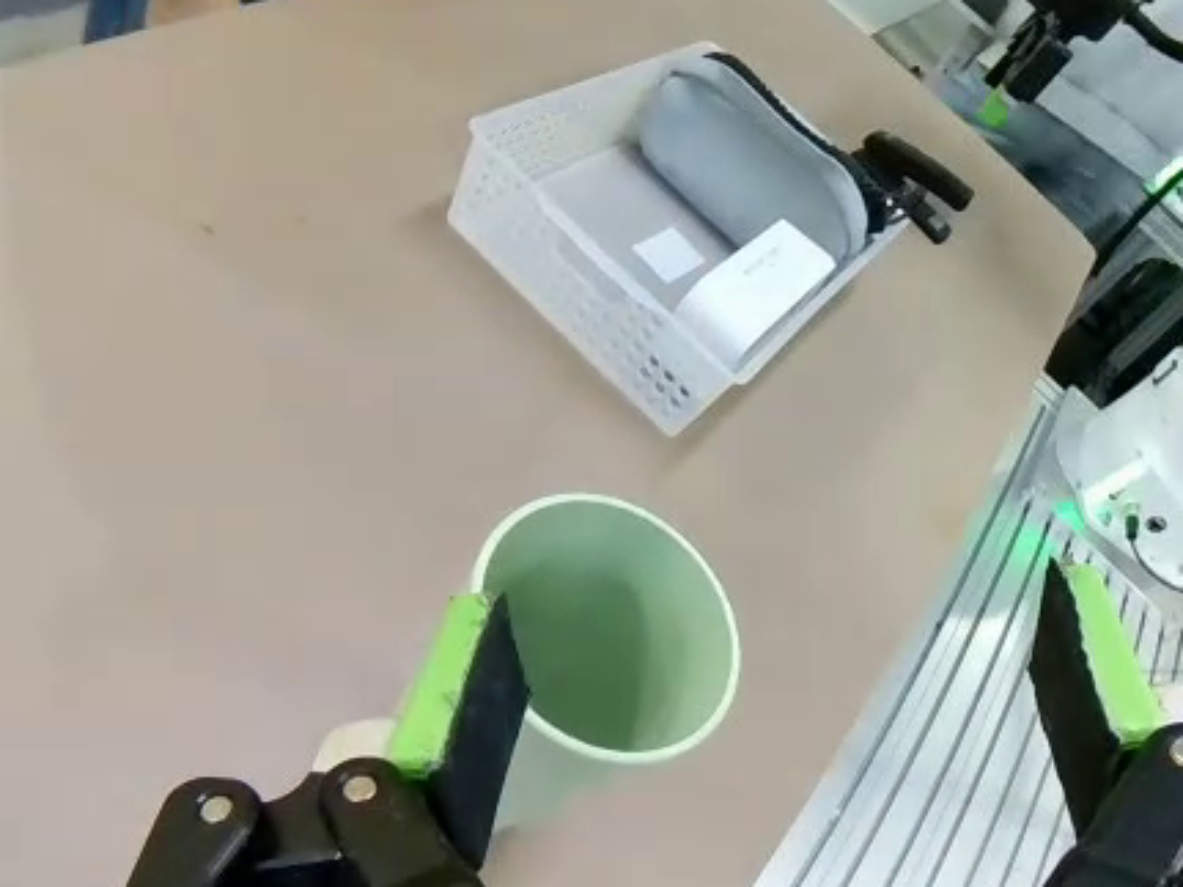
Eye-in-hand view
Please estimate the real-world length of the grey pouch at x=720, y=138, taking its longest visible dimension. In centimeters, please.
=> ~18 cm
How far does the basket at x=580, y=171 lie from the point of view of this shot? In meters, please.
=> ~0.70 m
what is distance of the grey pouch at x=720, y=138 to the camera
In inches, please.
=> ~28 in
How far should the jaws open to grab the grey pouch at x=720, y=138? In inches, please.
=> ~4 in
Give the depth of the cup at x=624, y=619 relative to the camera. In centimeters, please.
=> ~34 cm
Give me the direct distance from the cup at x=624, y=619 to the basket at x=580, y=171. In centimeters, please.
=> ~42 cm
